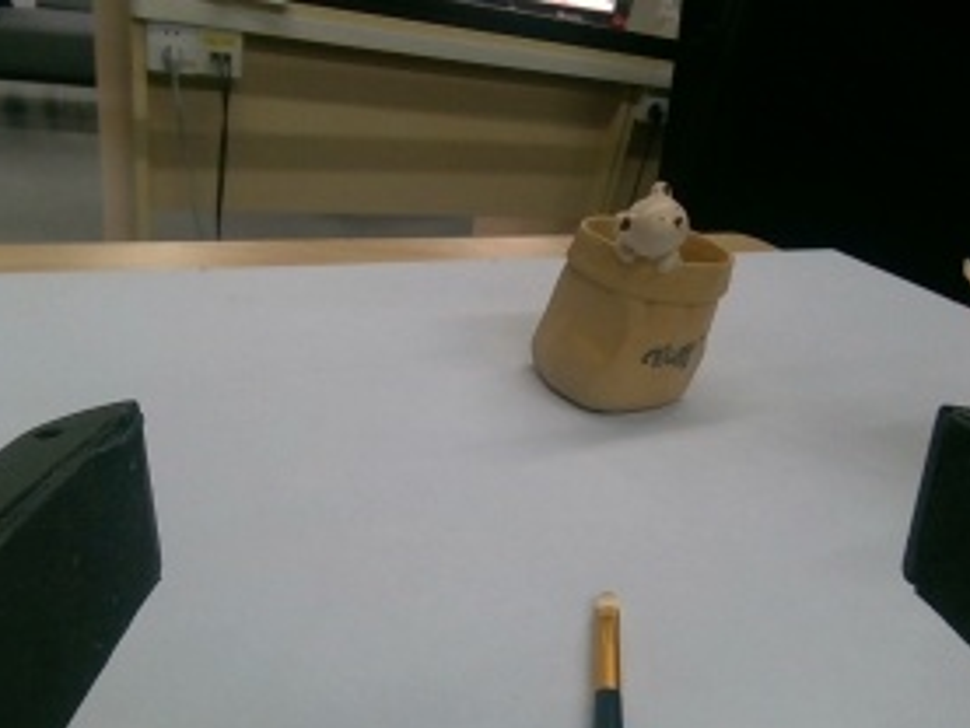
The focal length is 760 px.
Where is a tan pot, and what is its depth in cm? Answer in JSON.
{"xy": [628, 313], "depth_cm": 34.0}
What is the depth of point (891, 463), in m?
0.375
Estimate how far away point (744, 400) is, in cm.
40.9
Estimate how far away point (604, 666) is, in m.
0.220
